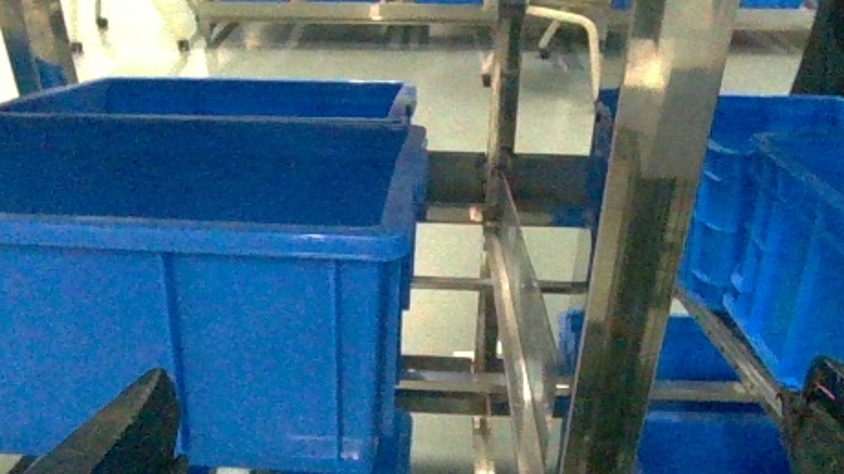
- Which way should the end effector shift to line up with the blue tray at pixel (19, 262), left or right? Reply in plain English.
- Relative to the gripper, the blue tray at pixel (19, 262) is on the left.
- How much more forward travel do the fingers need to be level with the blue tray at pixel (19, 262)? Reply in plain English.
- Counting only the direction the gripper points, the blue tray at pixel (19, 262) is ahead of the jaw tips by 29.4 centimetres.
